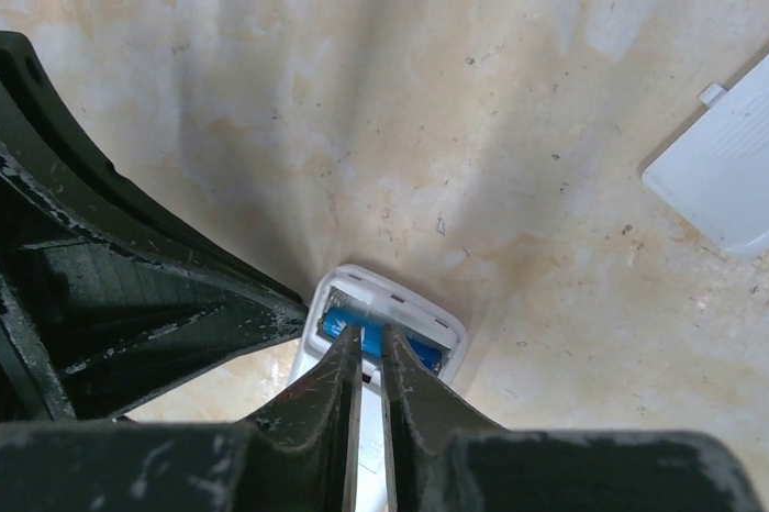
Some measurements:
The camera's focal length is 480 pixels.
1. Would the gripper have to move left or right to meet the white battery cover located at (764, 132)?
right
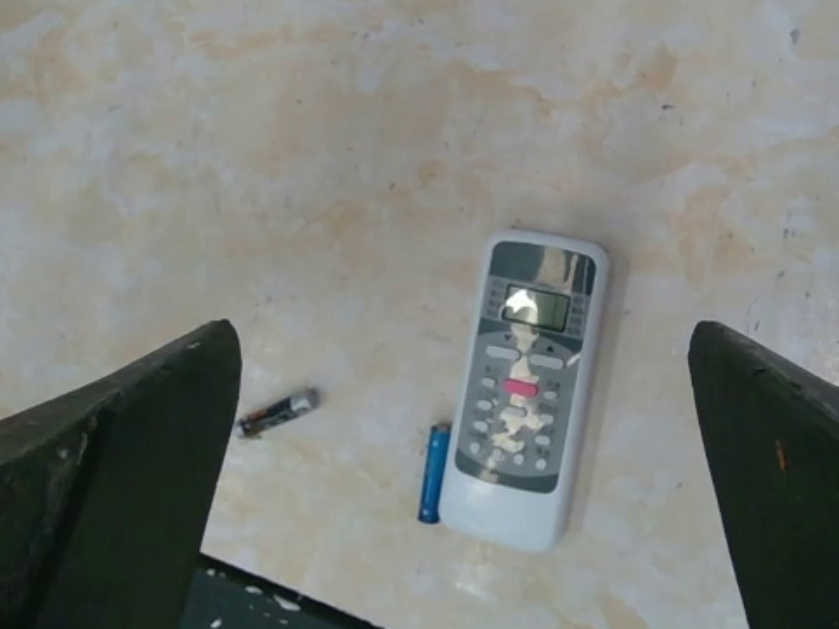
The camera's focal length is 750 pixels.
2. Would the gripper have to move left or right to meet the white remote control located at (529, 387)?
right
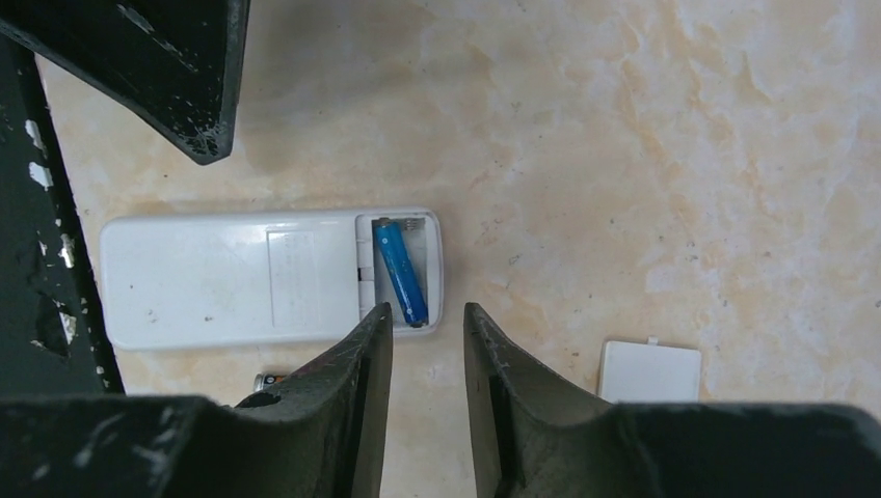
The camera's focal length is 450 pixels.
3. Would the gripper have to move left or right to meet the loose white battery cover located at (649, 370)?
right
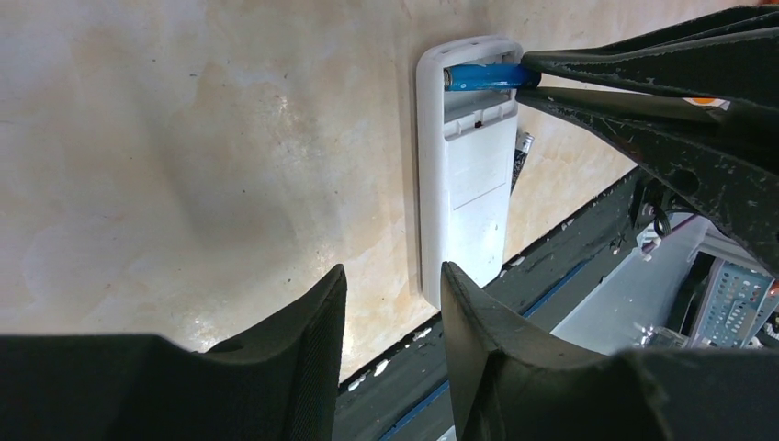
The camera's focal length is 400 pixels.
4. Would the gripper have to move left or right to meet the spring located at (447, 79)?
right
